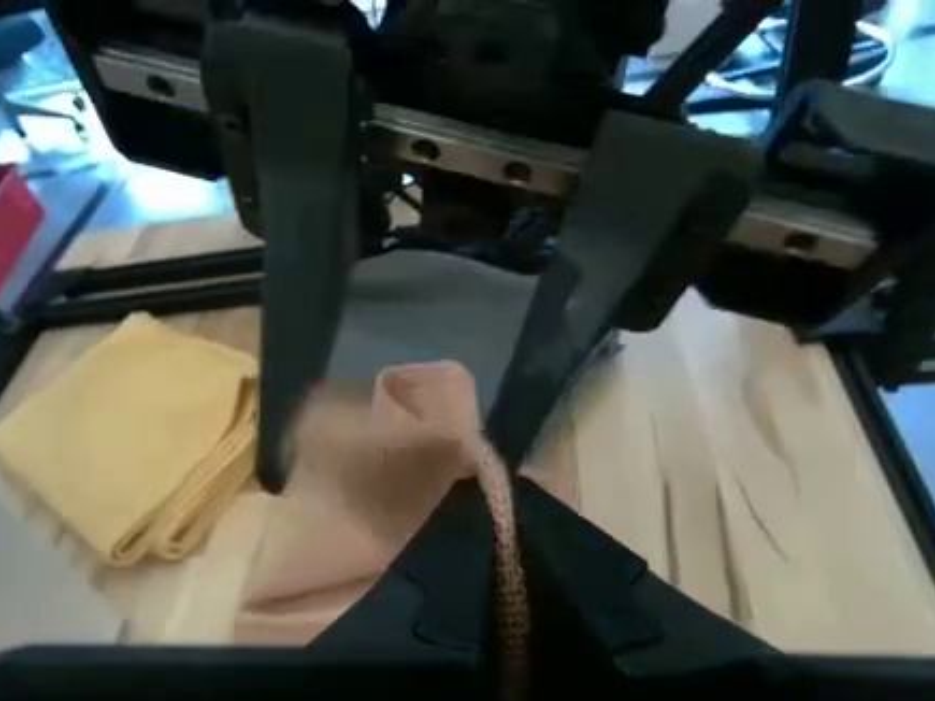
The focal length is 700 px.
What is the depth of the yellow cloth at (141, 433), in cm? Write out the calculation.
True span ≈ 19.3 cm
Opposite edges: (64, 523), (219, 345)
Span in pixels = sqrt((219 - 64)^2 + (523 - 345)^2) = 236 px
Distance from the camera = focal length * true span / span in pixels = 700 * 19.3 / 236 = 57.2 cm
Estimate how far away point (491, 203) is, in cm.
16.6
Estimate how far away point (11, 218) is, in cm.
262.0
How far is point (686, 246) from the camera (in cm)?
13.7
